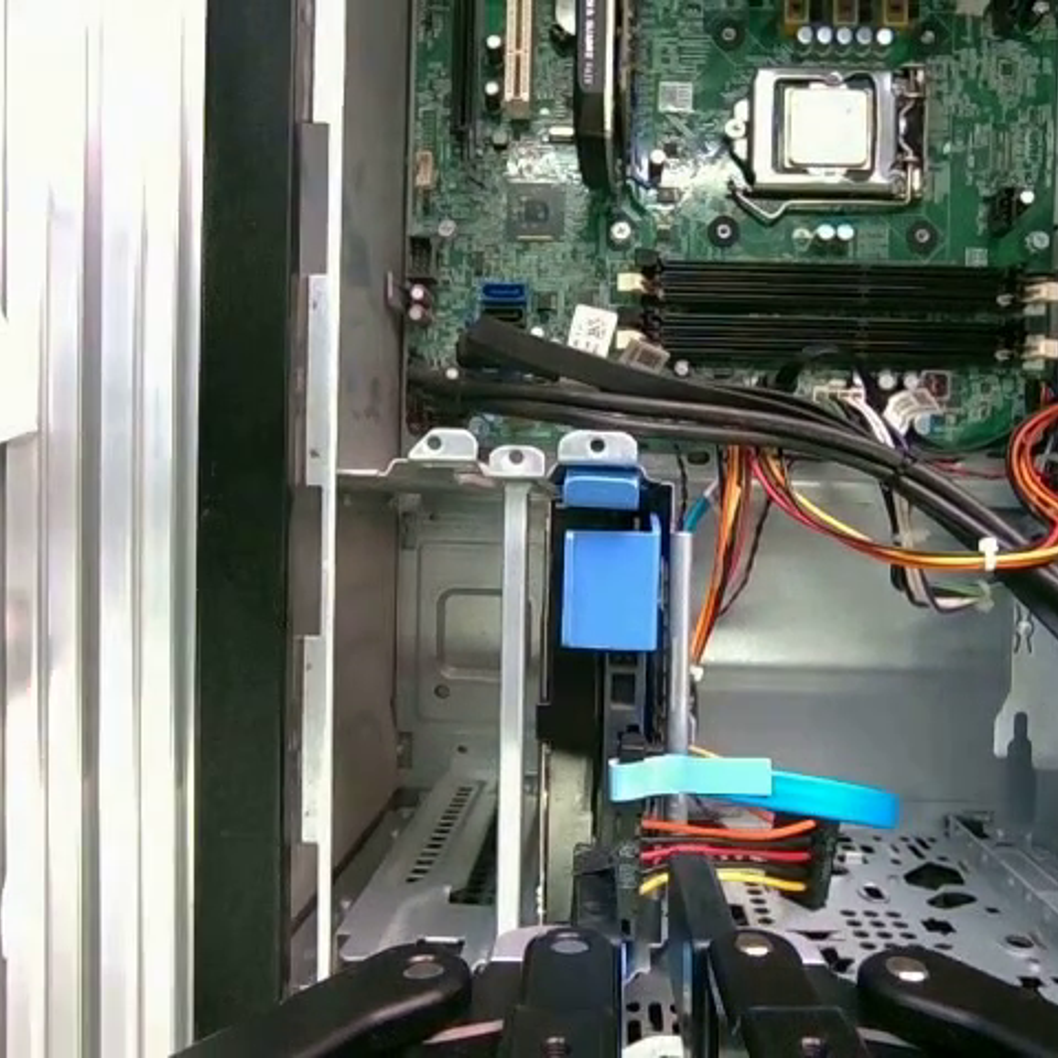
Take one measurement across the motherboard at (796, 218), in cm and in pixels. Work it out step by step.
Actual size ≈ 24.4 cm
Endpoints: (410, 211), (1051, 224)
Size in the image = √((1051 - 410)² + (224 - 211)²) = 641 px
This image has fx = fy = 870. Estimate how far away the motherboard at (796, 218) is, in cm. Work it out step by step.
Depth = focal length × actual size / size in the image = 870 × 24.4 / 641 = 33.1 cm
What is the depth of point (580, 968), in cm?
10.5
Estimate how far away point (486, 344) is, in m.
0.276
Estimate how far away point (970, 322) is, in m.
0.323
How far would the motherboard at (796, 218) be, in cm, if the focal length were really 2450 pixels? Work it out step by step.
Depth = focal length × actual size / size in the image = 2450 × 24.4 / 641 = 93.3 cm
